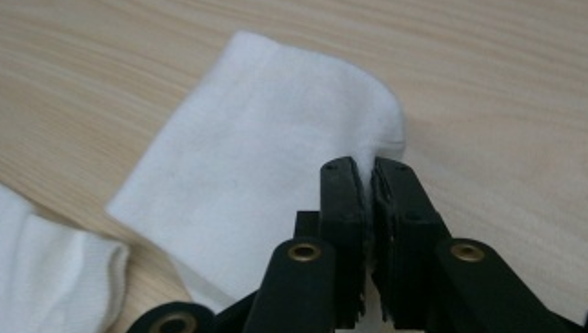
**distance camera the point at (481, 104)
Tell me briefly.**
The depth is 6.0 inches.

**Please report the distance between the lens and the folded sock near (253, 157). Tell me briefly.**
Around 4.7 inches.

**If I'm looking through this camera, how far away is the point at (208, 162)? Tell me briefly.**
Maybe 4.9 inches.

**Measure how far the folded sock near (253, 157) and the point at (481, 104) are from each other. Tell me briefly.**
The distance is about 3.8 inches.

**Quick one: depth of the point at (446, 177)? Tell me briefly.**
Close to 5.6 inches.

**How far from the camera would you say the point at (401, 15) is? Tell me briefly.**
The depth is 7.2 inches.

